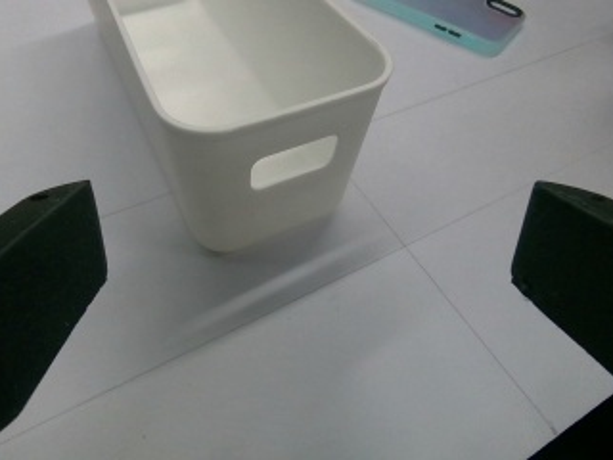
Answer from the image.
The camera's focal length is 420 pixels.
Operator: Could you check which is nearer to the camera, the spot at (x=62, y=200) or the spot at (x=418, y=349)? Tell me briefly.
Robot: Closer: the spot at (x=62, y=200)
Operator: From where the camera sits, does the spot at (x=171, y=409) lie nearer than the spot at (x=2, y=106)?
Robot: Yes
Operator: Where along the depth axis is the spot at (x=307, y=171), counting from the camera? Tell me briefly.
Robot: Around 190 millimetres.
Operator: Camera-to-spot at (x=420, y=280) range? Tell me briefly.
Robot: Approximately 223 millimetres.
